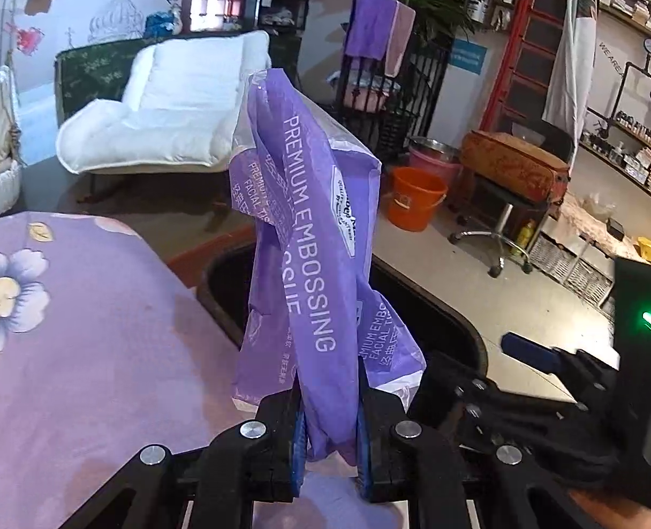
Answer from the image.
* **purple flowered tablecloth (x, y):** (88, 341)
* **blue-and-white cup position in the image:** blue-and-white cup not found
* **the surface at (168, 24) range from camera (inches):** 66.7
* **purple tissue wrapper position in the image:** (313, 266)
* **depth at the black trash bin located at (458, 330) (inches):** 13.2
